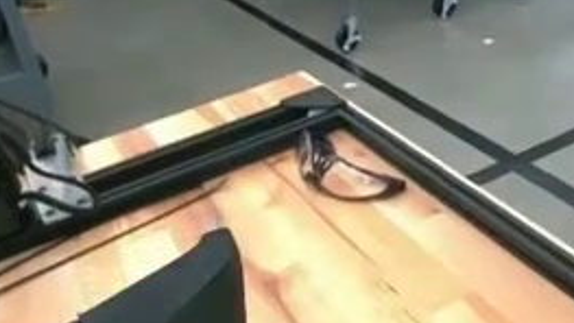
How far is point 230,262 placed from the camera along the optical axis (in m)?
0.095

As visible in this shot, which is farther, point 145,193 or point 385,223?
point 145,193

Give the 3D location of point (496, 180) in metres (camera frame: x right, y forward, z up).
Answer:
(0.653, 2.137, -0.058)

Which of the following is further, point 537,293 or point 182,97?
point 182,97

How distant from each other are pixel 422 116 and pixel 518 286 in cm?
205.5

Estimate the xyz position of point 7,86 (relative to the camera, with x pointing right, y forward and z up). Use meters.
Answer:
(-1.085, 2.922, 0.301)

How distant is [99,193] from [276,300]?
0.272 metres

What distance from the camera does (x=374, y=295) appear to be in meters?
0.569

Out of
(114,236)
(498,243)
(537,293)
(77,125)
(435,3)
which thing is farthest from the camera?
(435,3)

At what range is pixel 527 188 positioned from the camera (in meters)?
2.066

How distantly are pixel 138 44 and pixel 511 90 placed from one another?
1.929 meters

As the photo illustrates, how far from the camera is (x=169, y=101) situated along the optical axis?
9.822ft

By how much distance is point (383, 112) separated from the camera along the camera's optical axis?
8.657ft

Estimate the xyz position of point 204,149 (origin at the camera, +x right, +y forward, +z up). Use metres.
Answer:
(-0.090, 0.811, 0.014)

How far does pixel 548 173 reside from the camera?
2108 millimetres

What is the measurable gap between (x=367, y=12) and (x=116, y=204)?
3.010m

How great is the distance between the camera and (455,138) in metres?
2.382

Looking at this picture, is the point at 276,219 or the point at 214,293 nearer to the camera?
the point at 214,293

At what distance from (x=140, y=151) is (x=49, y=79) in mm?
2760

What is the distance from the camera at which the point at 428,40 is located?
3.136 metres

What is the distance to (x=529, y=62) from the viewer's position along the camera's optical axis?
9.173 feet

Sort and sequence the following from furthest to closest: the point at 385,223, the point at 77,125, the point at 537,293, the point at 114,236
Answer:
the point at 77,125, the point at 114,236, the point at 385,223, the point at 537,293

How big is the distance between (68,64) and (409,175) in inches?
122.82
